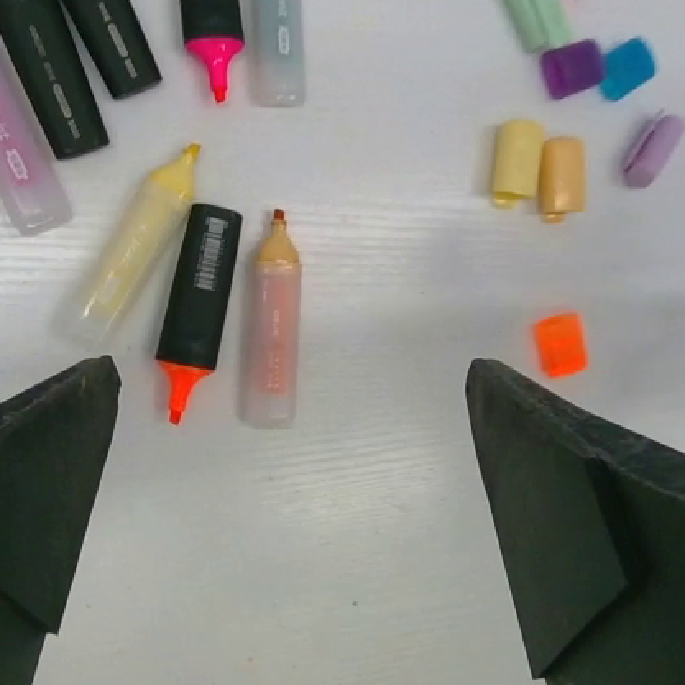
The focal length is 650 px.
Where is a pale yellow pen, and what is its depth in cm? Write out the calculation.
Position in the image: (132, 240)
Opposite edges: (76, 339), (200, 145)
Size in pixels = sqrt((200 - 76)**2 + (339 - 145)**2) = 230 px
True size ~ 10.2 cm
Depth = focal length * true size / size in pixels = 650 * 10.2 / 230 = 28.8 cm
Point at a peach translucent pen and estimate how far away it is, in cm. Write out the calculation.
Position in the image: (270, 324)
Opposite edges: (265, 428), (284, 212)
Size in pixels = sqrt((284 - 265)**2 + (428 - 212)**2) = 217 px
True size ~ 10.2 cm
Depth = focal length * true size / size in pixels = 650 * 10.2 / 217 = 30.6 cm
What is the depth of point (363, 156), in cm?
32.2
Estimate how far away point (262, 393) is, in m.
0.30
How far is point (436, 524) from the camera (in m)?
0.34
